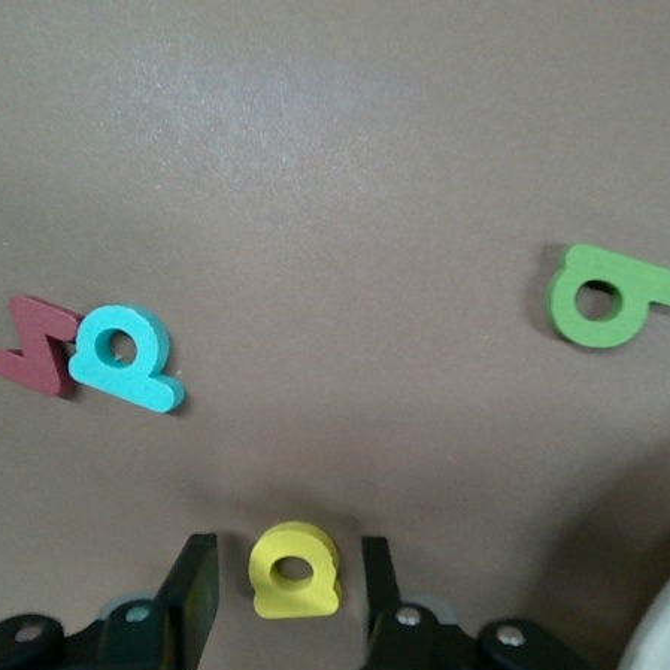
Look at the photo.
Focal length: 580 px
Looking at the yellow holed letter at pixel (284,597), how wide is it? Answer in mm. 25 mm
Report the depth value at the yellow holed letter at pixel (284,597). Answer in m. About 0.160 m from the camera.
